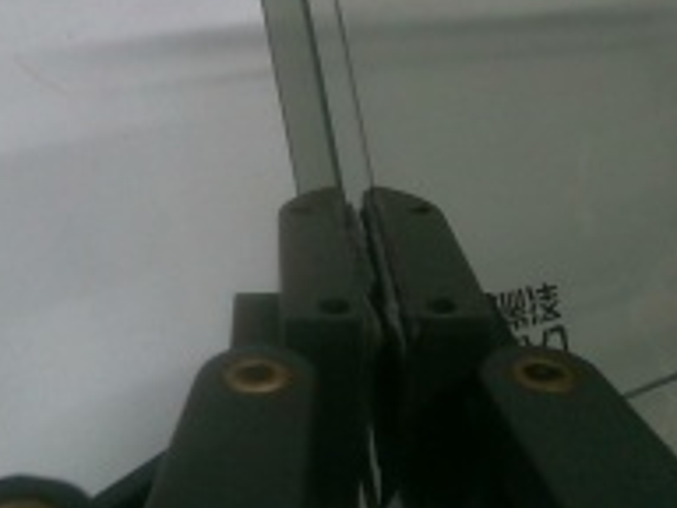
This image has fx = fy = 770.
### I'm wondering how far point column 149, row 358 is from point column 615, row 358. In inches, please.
4.0

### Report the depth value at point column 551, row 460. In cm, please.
6.4

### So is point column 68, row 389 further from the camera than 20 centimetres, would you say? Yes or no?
No

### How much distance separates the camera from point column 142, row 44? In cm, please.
16.6

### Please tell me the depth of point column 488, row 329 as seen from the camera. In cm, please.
7.9

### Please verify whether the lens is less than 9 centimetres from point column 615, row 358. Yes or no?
No

